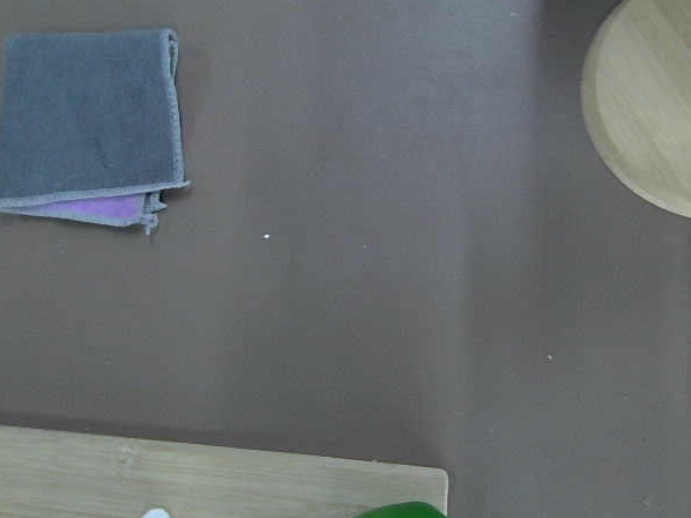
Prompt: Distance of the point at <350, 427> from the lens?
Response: about 12.5 in

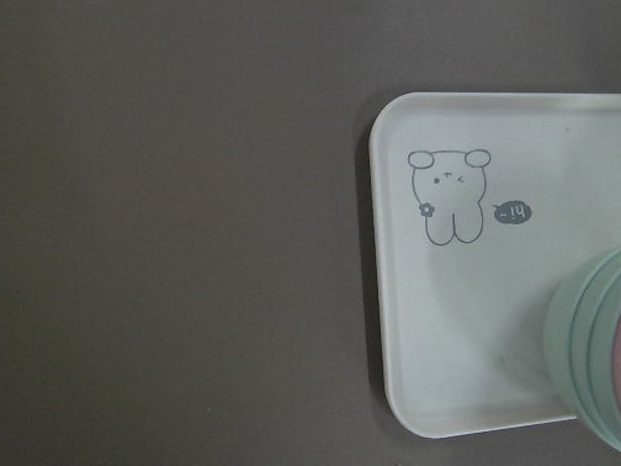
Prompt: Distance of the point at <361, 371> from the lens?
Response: about 14.2 in

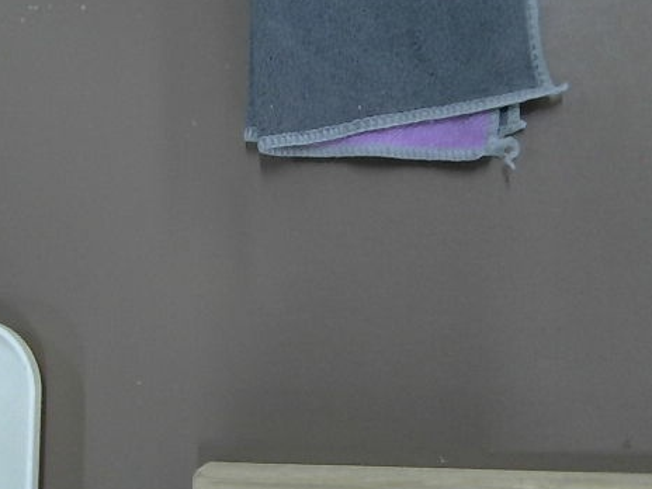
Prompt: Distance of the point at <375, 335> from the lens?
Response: about 11.3 in

